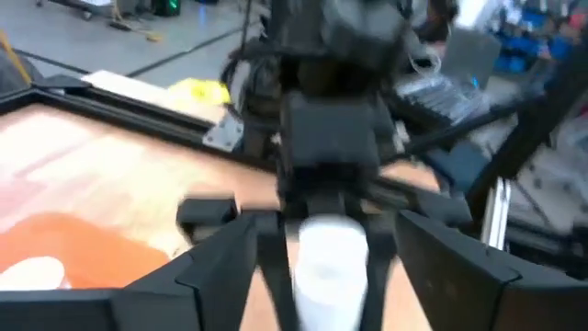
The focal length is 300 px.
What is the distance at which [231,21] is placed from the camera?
4.924 m

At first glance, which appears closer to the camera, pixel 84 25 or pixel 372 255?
pixel 372 255

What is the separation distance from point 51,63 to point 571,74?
10.383 feet

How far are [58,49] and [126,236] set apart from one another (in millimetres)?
3181

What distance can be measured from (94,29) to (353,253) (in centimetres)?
407.5

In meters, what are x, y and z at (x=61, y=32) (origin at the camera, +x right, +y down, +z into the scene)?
(-2.324, -1.338, 2.902)

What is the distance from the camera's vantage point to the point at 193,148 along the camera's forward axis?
0.480 m

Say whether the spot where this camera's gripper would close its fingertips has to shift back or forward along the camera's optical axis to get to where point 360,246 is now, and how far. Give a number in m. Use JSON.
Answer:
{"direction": "forward", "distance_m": 0.046}

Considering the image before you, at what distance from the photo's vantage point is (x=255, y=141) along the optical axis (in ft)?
1.524

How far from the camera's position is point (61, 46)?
2.658 m

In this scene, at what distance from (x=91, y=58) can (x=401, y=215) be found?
129.66 inches

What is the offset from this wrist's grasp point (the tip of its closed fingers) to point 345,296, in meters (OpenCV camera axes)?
(0.013, 0.042, 0.031)

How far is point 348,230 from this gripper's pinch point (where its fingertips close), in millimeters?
57

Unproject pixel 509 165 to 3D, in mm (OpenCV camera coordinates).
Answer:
(301, -5, 415)

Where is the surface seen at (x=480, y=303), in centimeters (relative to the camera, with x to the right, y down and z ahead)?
(4.0, 2.9, 6.4)

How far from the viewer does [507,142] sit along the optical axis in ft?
1.347

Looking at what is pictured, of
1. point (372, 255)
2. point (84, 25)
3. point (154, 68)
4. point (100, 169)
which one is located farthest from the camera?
point (84, 25)

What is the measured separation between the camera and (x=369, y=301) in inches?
6.47

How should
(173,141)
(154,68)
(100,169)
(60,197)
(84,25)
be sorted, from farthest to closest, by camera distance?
1. (84,25)
2. (154,68)
3. (173,141)
4. (100,169)
5. (60,197)

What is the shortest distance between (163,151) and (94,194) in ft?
0.400

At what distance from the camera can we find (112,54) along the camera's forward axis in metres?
2.790

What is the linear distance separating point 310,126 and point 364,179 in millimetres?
44

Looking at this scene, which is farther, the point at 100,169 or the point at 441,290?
the point at 100,169

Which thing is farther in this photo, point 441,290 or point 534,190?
point 534,190

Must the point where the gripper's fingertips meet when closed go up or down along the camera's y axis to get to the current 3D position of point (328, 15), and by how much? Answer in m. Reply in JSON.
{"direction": "up", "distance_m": 0.108}

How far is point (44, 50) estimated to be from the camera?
2.518 metres

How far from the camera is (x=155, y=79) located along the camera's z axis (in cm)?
259.4
